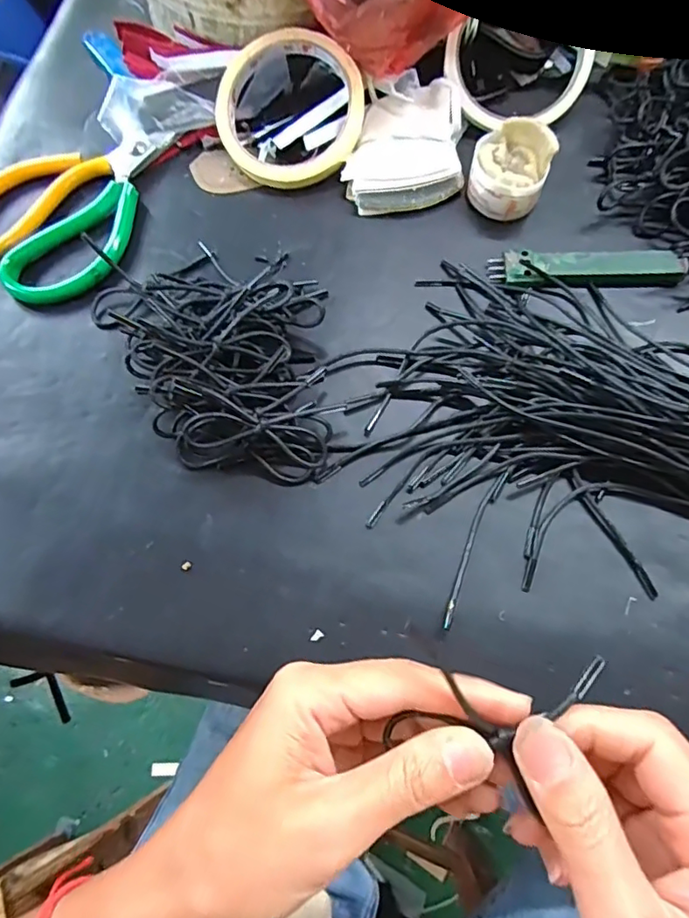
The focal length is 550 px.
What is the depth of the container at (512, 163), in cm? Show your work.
Opposite edges: (530, 118), (489, 219)
True size ≈ 6.5 cm
Size in pixels = √((530 − 489)² + (219 − 118)²) = 109 px
Distance = focal length × true size / size in pixels = 550 × 6.5 / 109 = 32.8 cm
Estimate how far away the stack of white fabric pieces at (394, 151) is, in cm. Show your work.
Opposite edges: (407, 71), (407, 212)
True size ≈ 8.9 cm
Size in pixels = 212 − 71 = 141 px
Distance = focal length × true size / size in pixels = 550 × 8.9 / 141 = 34.7 cm
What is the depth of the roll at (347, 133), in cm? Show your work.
Opposite edges: (290, 27), (289, 190)
True size ≈ 10.3 cm
Size in pixels = √((290 − 289)² + (190 − 27)²) = 163 px
Distance = focal length × true size / size in pixels = 550 × 10.3 / 163 = 34.8 cm
